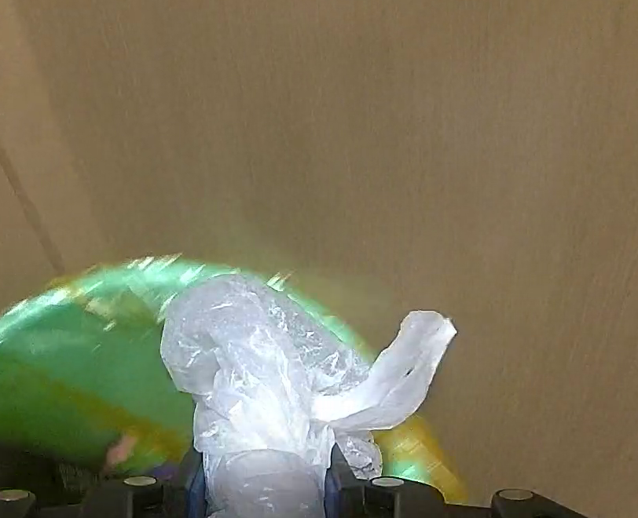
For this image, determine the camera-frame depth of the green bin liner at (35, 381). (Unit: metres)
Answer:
I'd estimate 0.352 metres.
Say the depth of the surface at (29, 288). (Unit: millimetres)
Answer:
Depth: 395 millimetres.
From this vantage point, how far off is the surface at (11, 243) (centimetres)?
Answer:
It's about 37.2 centimetres away.
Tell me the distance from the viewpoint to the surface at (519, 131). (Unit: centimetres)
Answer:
Estimated at 19.8 centimetres.
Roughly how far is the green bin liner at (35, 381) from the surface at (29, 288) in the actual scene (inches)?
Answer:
Roughly 3.1 inches.
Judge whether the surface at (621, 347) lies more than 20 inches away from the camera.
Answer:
No
